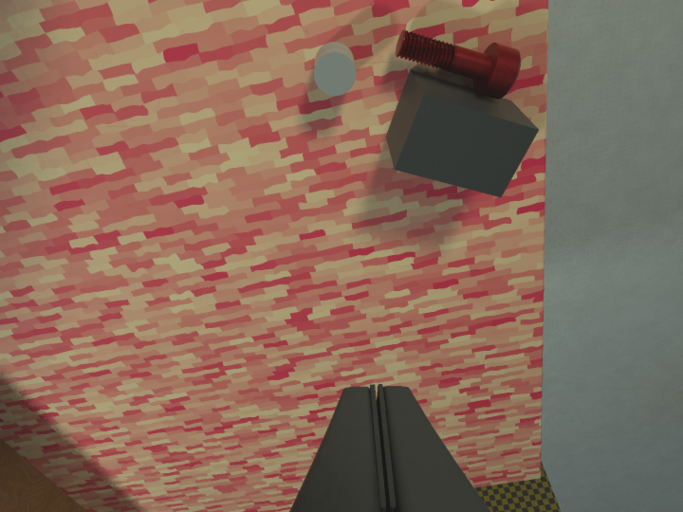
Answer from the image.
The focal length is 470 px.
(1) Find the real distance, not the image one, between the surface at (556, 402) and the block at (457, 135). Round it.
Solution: I'd say 83 inches.
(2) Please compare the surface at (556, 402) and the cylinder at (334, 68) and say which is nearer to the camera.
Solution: Going with the cylinder at (334, 68).
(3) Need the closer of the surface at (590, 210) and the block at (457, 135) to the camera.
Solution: The block at (457, 135) is nearer.
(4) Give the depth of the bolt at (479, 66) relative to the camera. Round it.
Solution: Maybe 14 inches.
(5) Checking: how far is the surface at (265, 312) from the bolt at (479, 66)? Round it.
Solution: Looks like 13 inches.
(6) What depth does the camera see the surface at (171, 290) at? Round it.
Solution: 20 inches or so.
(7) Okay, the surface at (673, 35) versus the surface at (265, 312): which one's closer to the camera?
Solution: The surface at (265, 312) is nearer.
